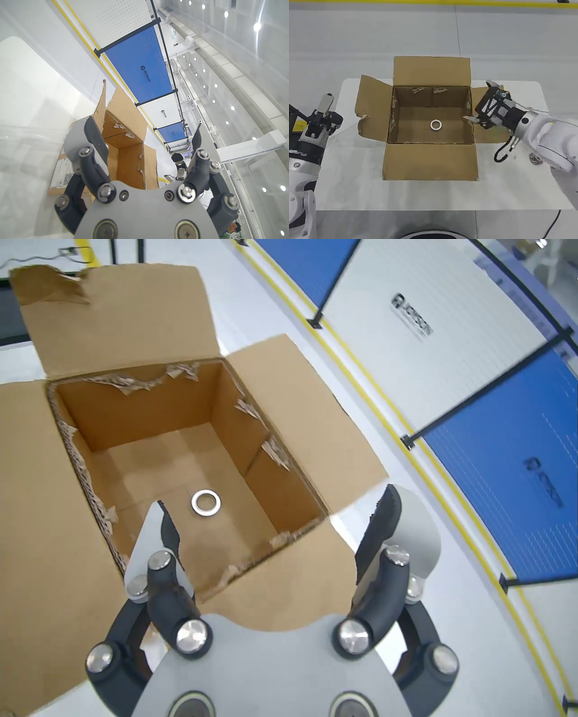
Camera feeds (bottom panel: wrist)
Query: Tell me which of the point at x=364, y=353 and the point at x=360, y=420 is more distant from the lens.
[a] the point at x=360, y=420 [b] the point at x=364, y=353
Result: b
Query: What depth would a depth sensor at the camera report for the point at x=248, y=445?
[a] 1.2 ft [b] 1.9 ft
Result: a
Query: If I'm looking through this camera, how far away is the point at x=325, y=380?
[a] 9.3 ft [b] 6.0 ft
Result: b
